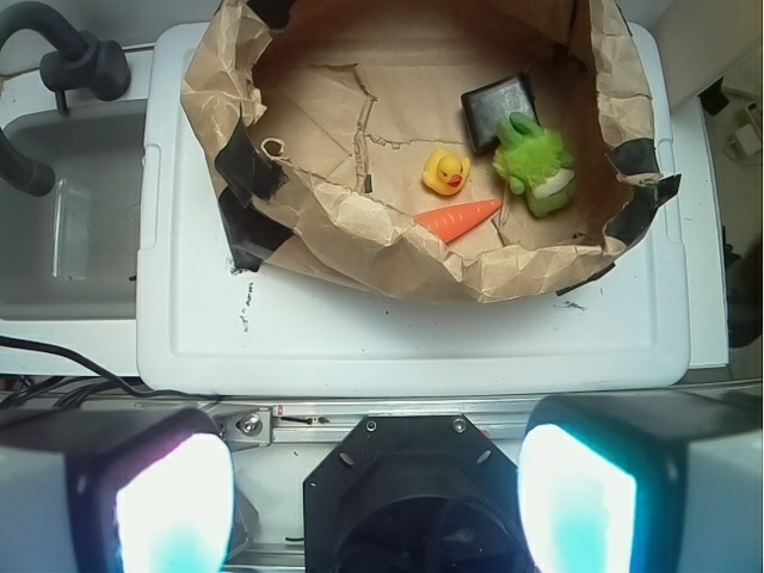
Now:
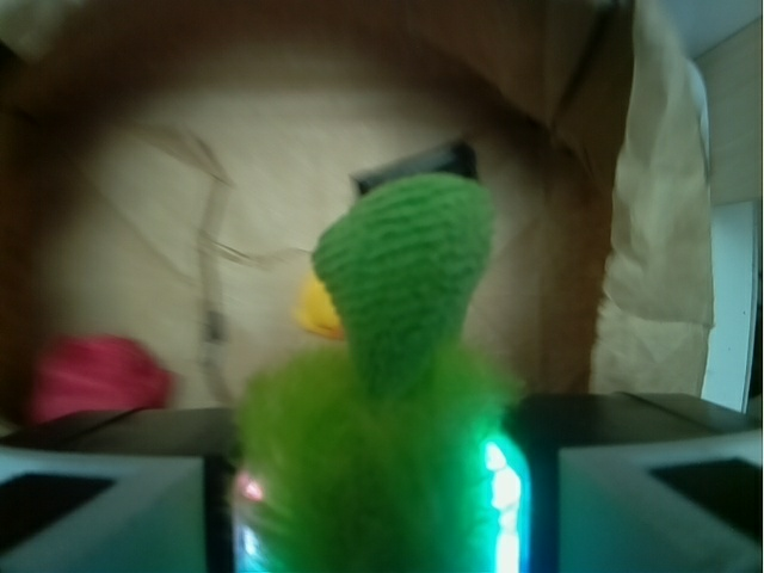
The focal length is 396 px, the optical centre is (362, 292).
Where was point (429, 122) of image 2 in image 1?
[494, 64]
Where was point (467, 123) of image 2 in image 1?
[517, 64]
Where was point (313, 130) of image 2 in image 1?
[427, 69]
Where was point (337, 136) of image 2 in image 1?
[441, 73]
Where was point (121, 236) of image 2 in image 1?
[308, 131]
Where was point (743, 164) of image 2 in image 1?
[684, 78]
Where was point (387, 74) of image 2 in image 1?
[469, 38]
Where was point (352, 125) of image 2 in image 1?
[450, 66]
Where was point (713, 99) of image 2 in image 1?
[662, 48]
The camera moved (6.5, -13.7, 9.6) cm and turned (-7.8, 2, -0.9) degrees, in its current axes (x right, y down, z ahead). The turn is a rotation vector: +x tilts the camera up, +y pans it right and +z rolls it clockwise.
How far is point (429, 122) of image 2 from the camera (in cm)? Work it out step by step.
Same point in image 1: (494, 64)
Lens distortion: too large to triangulate
Estimated depth ~ 17.7 cm
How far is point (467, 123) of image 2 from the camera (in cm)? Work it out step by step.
Same point in image 1: (517, 64)
Lens distortion: too large to triangulate
Estimated depth ~ 17.8 cm
